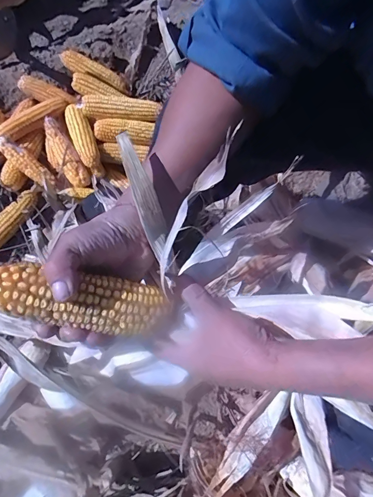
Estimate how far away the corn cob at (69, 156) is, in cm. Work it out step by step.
Endpoints: (46, 116), (83, 187)
Actual size: about 18.5 cm
Size in the image = sqrt((83 - 46)^2 + (187 - 116)^2) = 80 px
Focal length: about 350 px
Depth = focal length * actual size / size in the image = 350 * 18.5 / 80 = 80.9 cm
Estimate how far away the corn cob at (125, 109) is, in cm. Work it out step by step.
Endpoints: (80, 106), (160, 109)
Actual size: about 19.0 cm
Size in the image = sqrt((160 - 80)^2 + (109 - 106)^2) = 80 px
Depth = focal length * actual size / size in the image = 350 * 19.0 / 80 = 83.1 cm
